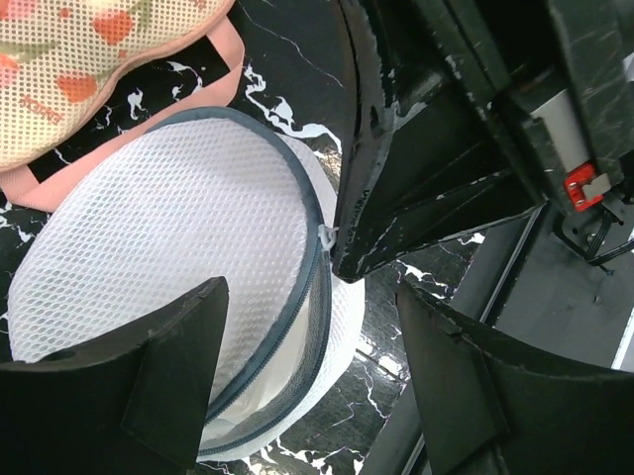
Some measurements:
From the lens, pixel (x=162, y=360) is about 9 centimetres away.
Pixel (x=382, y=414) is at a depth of 29 centimetres.
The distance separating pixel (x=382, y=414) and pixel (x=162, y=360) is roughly 24 centimetres.
